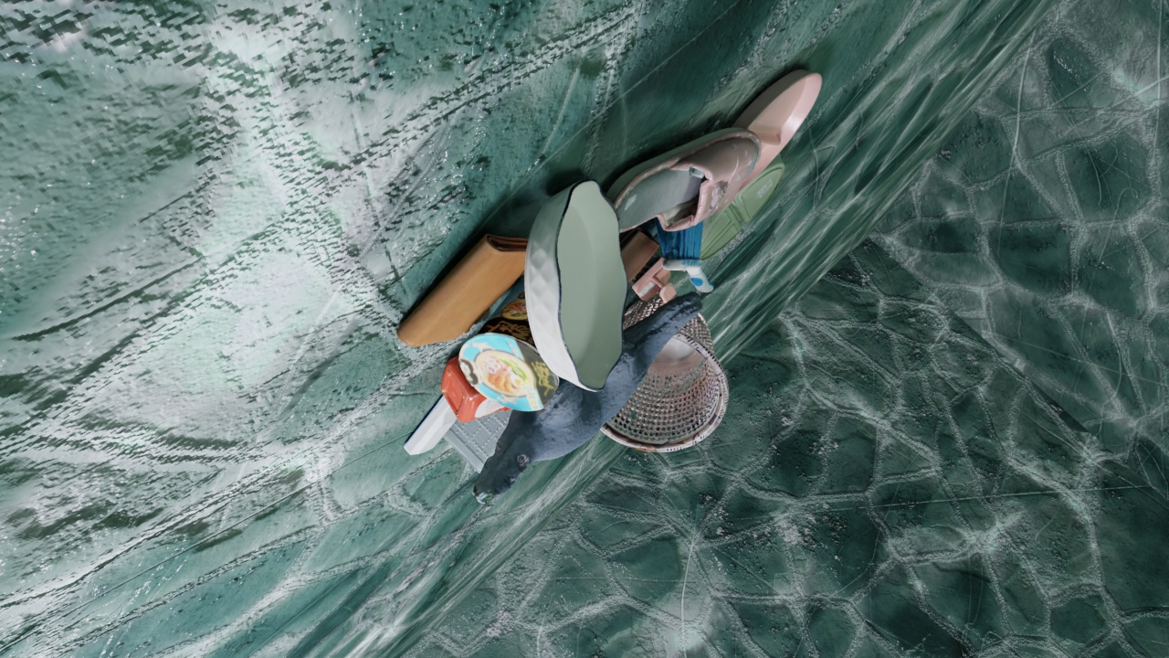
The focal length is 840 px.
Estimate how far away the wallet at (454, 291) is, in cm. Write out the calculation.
Opposite edges: (520, 238), (415, 347)
Actual span across the view ≈ 14.5 cm
Span in the image = √((520 - 415)² + (347 - 238)²) = 151 px
Depth = focal length · actual span / span in the image = 840 · 14.5 / 151 = 80.7 cm
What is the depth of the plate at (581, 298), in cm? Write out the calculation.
Opposite edges: (580, 181), (580, 388)
Actual span across the view ≈ 20.5 cm
Span in the image = 388 - 181 = 207 px
Depth = focal length · actual span / span in the image = 840 · 20.5 / 207 = 83.2 cm
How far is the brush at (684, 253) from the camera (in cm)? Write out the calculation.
Opposite edges: (694, 225), (705, 293)
Actual span across the view ≈ 9.9 cm
Span in the image = √((705 - 694)² + (293 - 225)²) = 69 px
Depth = focal length · actual span / span in the image = 840 · 9.9 / 69 = 120.5 cm
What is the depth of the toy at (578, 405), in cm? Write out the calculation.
Opposite edges: (479, 473), (699, 312)
Actual span across the view ≈ 31.5 cm
Span in the image = √((699 - 479)² + (473 - 312)²) = 273 px
Depth = focal length · actual span / span in the image = 840 · 31.5 / 273 = 96.9 cm
